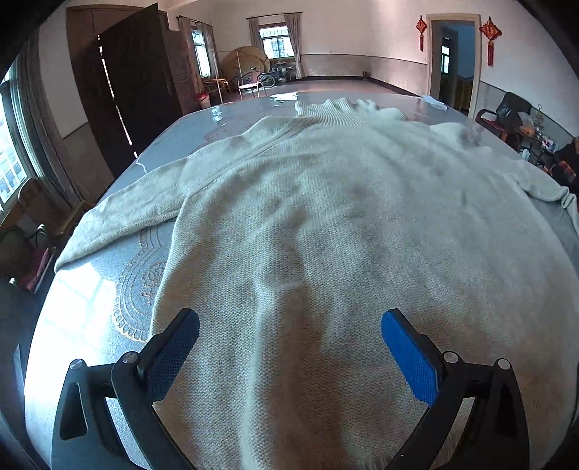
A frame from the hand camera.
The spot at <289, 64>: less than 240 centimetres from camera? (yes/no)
no
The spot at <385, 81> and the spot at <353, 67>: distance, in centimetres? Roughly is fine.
121 centimetres
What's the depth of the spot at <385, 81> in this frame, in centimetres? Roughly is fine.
442 centimetres
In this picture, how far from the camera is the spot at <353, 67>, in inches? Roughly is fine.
192 inches
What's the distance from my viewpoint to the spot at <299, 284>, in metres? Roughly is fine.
0.14 metres
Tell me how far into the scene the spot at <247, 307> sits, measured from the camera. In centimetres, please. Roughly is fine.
13 centimetres
